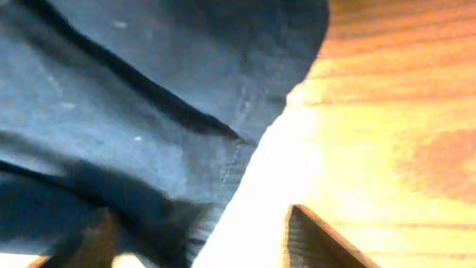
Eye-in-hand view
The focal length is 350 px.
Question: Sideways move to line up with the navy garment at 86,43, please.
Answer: 42mm to the left

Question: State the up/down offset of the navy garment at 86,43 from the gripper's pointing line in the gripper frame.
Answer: 37mm up

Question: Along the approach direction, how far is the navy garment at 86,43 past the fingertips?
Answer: roughly 59mm

